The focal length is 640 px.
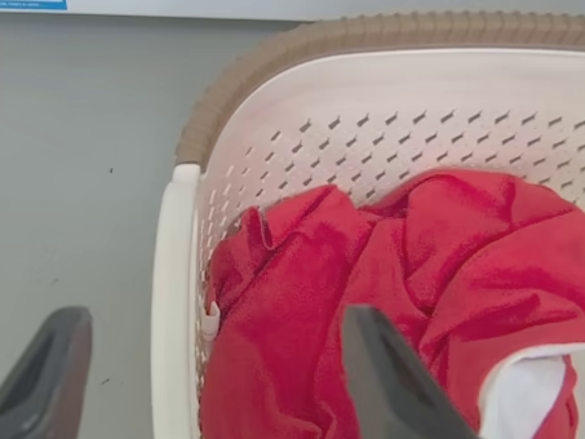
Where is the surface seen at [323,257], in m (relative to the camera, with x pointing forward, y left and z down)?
(0.312, -0.014, 0.019)

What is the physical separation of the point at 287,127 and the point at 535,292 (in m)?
0.120

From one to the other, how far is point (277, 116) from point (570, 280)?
138mm

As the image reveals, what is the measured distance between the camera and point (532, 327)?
0.254 m

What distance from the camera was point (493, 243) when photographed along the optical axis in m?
0.280

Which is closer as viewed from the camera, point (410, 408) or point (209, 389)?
point (410, 408)

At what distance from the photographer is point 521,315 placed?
263 millimetres

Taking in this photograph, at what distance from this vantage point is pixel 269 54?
0.228 meters

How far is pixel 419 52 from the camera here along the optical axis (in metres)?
0.250

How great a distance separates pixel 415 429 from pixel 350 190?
0.254m

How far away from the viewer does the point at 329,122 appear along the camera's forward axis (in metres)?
0.277

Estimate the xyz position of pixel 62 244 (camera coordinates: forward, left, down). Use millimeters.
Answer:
(328, 124, 14)

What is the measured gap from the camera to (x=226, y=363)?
28.2 cm

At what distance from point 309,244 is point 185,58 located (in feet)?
0.482

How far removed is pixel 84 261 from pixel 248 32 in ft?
0.563

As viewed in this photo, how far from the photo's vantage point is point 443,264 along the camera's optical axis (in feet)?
0.929

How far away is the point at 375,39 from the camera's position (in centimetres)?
24.2

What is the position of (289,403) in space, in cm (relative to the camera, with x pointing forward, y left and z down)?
(28.2, 0.2, 8.2)

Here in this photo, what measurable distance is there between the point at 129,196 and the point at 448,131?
17.0 centimetres
